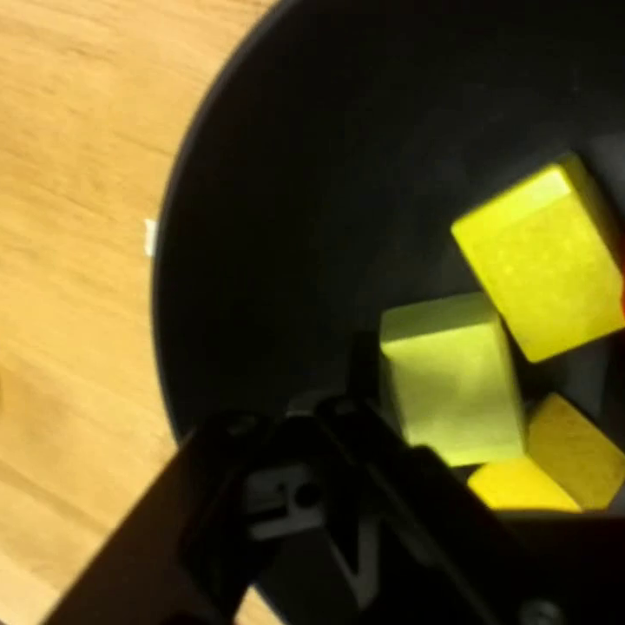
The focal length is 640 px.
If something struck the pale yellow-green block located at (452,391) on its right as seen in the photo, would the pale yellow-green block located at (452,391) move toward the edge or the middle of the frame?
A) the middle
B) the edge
A
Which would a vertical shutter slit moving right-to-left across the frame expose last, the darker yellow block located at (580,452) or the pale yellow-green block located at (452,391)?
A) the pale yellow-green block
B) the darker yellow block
A
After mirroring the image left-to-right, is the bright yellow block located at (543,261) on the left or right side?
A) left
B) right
A
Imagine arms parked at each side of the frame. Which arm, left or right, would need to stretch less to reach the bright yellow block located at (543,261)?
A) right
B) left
A
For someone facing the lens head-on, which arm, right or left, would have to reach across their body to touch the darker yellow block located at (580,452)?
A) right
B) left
A
